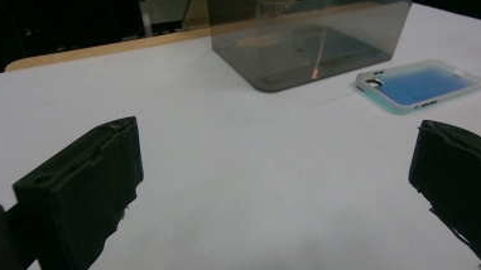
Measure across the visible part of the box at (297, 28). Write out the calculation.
Real span ≈ 25.4 cm
Edges: (211, 32), (403, 24)
Span in pixels = √((403 − 211)² + (32 − 24)²) = 192 px
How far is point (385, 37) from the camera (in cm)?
35.5
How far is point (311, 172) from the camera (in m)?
0.22
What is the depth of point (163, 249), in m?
0.17
